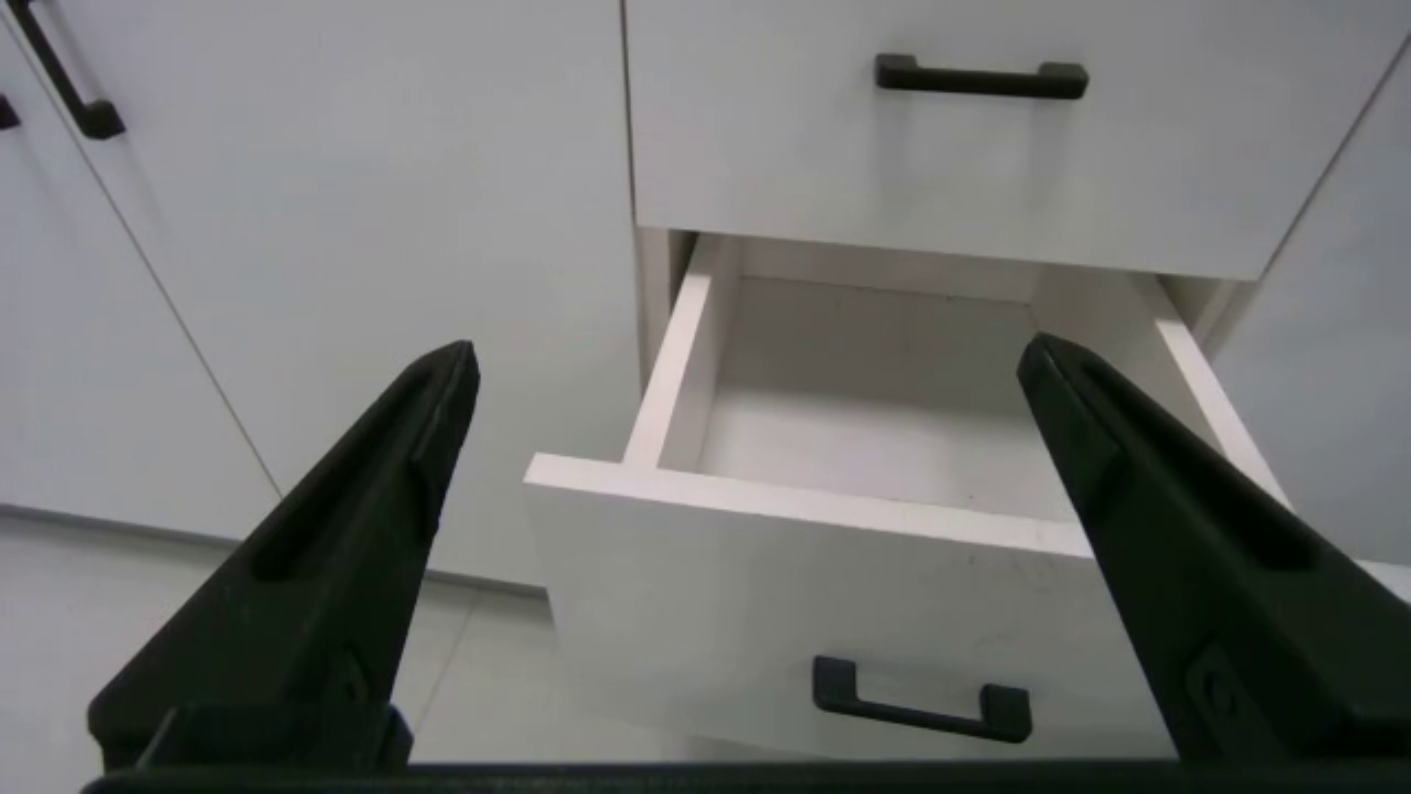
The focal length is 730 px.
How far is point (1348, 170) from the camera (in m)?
0.376
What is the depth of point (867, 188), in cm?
41.7
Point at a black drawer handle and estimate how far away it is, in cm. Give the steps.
Location: (1061, 80)
Opposite edges: (875, 71), (1089, 82)
Span in pixels = sqrt((1089 - 875)^2 + (82 - 71)^2) = 214 px
Actual span ≈ 10.2 cm
Distance = focal length * actual span / span in pixels = 730 * 10.2 / 214 = 34.8 cm
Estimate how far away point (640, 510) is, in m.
0.298
